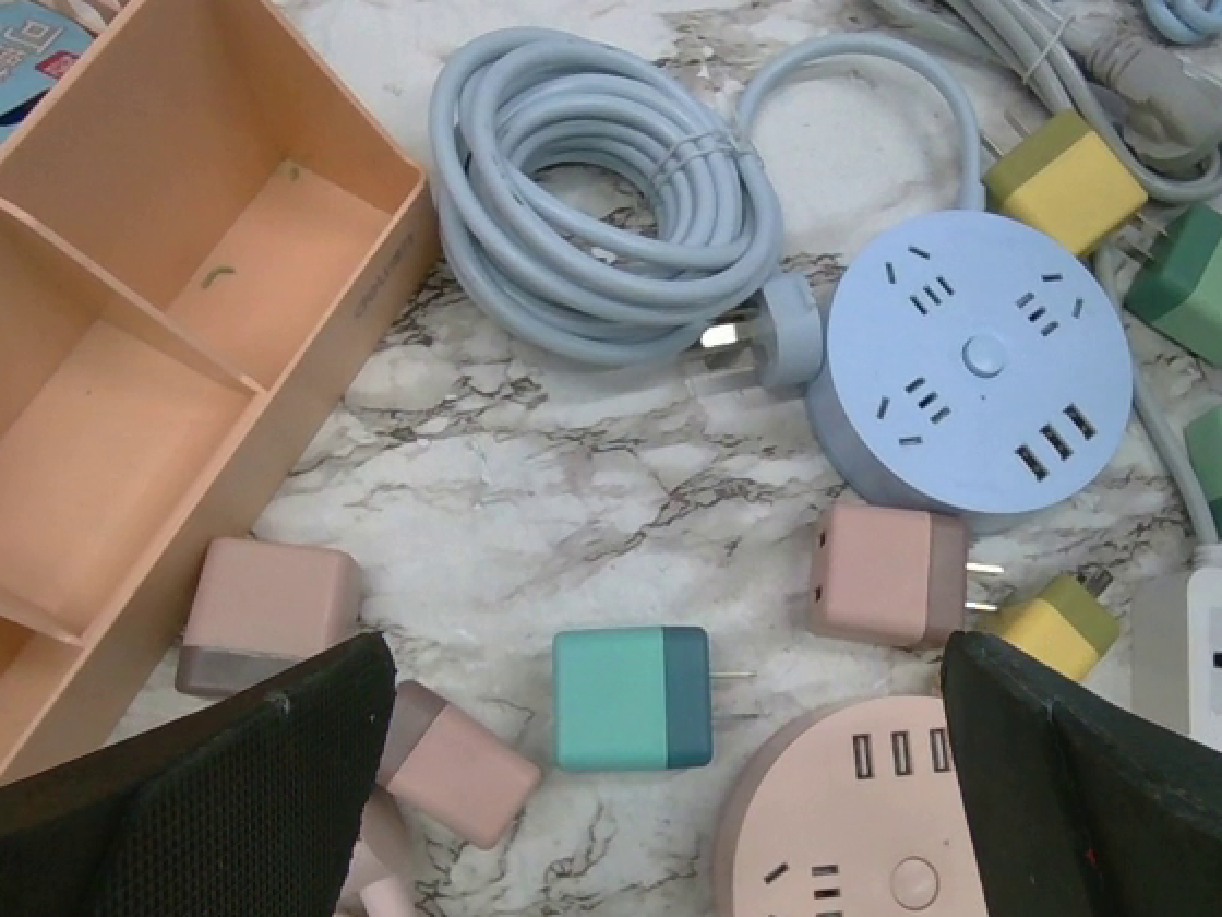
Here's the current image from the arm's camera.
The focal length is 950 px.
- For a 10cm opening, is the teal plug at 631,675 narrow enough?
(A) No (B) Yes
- (B) Yes
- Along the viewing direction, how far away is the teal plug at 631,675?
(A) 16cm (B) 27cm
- (B) 27cm
